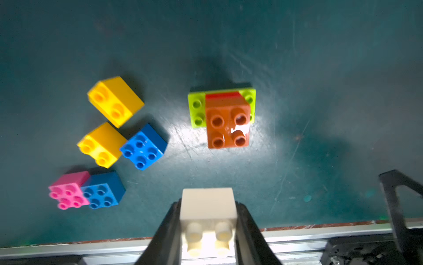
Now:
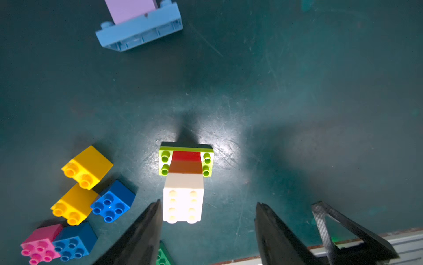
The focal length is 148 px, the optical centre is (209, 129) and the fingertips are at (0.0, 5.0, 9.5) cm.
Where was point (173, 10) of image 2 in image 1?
out of view
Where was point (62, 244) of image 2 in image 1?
[90, 190]
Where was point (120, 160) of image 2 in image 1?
[152, 98]
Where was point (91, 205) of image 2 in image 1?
[121, 147]
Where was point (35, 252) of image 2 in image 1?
[64, 197]
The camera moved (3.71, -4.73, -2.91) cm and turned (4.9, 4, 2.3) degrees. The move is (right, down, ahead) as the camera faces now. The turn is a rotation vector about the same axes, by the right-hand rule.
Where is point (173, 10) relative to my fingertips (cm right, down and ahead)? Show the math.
In image 1: out of view, so can't triangulate
Depth ≈ 11.0 cm
Right of the camera ≈ -2.7 cm
Down from the camera ≈ -8.3 cm
From the fingertips = (right, down, depth) − fingertips = (-2.7, -8.3, 11.0) − (0.0, 5.0, 9.5) = (-2.7, -13.3, 1.5) cm
Is that point where the fingertips would close? no
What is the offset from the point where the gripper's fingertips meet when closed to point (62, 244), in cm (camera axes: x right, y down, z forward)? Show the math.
In image 1: (90, 190)
Lens distortion: small, but non-square pixels can throw off triangulation
Depth ≈ 18.0 cm
Right of the camera ≈ -17.9 cm
Down from the camera ≈ 13.1 cm
From the fingertips = (right, down, depth) − fingertips = (-17.9, 13.1, 18.0) − (0.0, 5.0, 9.5) = (-17.9, 8.1, 8.5) cm
Is that point where the fingertips would close? no
